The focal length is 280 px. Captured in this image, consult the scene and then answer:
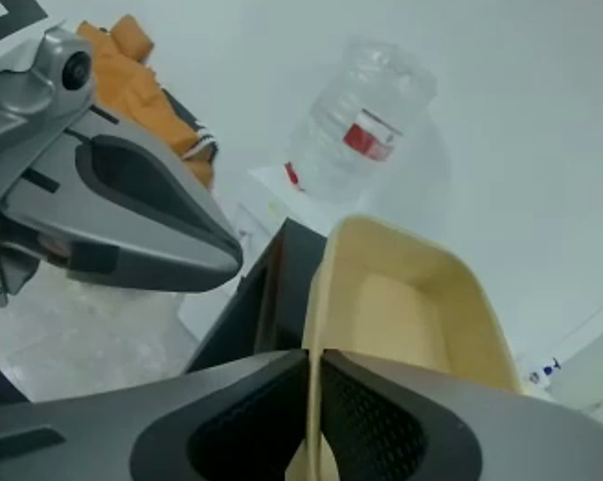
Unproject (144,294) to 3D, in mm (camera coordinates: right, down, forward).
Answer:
(-713, 254, 1186)

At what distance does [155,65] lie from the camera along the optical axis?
4.116ft

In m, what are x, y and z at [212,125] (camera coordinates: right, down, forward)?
(-0.413, -0.515, 1.176)

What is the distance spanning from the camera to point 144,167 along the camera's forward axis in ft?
0.416

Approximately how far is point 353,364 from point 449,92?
0.886 metres

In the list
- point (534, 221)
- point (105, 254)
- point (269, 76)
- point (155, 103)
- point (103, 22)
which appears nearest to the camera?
point (105, 254)

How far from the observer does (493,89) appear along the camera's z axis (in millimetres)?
634

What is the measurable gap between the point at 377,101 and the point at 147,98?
104.7 cm

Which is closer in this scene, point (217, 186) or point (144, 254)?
point (144, 254)

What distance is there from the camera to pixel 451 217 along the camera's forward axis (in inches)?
31.99

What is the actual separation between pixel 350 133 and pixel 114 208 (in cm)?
62.0

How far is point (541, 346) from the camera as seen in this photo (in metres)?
0.768

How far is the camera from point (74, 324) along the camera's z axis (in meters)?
0.926

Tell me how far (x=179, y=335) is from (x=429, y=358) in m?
1.215

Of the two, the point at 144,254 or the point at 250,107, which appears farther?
the point at 250,107

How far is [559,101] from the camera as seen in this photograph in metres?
0.549

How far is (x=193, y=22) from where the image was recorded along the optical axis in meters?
1.053
